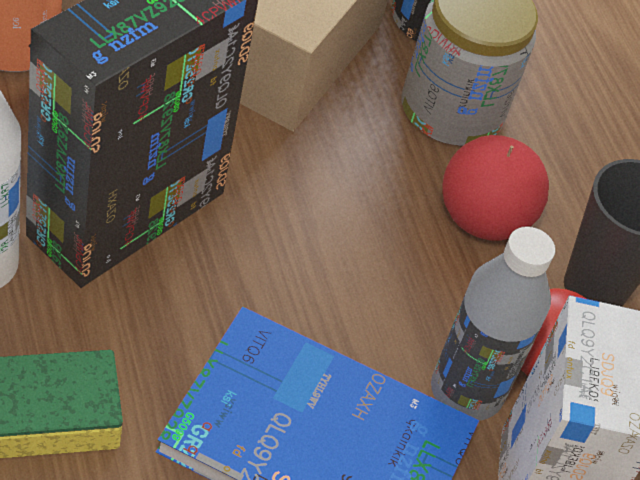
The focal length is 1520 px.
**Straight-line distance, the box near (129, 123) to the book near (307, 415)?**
23.3 cm.

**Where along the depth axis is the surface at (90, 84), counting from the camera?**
93.6 cm.

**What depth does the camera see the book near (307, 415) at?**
104.3 cm.

